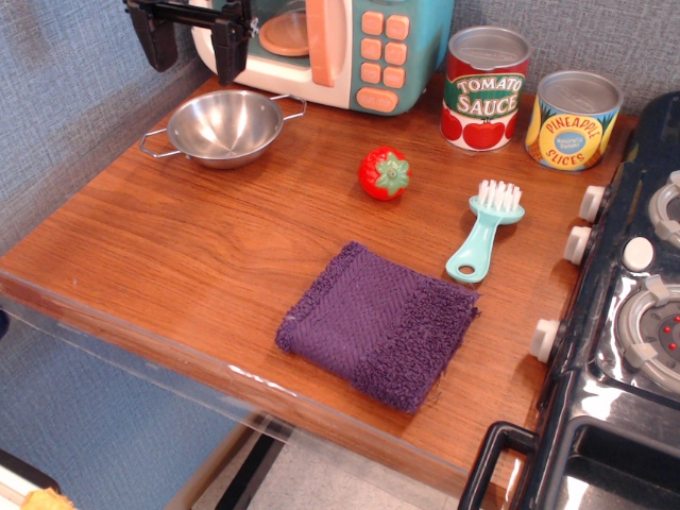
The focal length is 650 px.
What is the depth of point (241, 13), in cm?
42.8
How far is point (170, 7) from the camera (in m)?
0.446
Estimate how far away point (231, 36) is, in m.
0.431
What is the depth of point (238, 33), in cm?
43.7
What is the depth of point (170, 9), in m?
0.445
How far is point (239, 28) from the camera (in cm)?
43.4
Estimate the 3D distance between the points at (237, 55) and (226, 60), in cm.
2.1
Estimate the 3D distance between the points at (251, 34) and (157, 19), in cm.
7.4
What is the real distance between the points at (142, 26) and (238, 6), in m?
0.074
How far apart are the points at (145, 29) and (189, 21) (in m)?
0.034
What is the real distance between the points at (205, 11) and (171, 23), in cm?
4.6
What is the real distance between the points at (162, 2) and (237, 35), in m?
0.063
